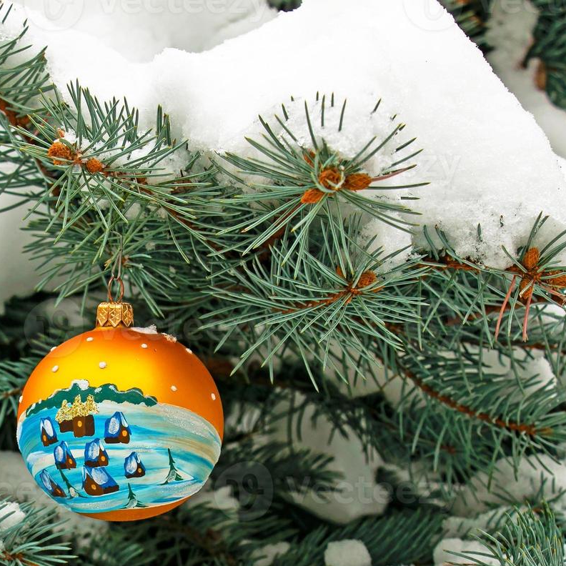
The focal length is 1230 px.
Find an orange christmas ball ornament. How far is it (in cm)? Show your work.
Location: (120, 420)
Edges: (30, 374), (211, 467)
Apparent size = sqrt((211 - 30)^2 + (467 - 374)^2) = 203 px
Physical size: about 8.0 cm
Distance = focal length * physical size / apparent size = 1230 * 8.0 / 203 = 48.5 cm
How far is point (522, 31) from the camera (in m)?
0.67
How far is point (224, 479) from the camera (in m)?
0.64
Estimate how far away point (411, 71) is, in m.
0.46
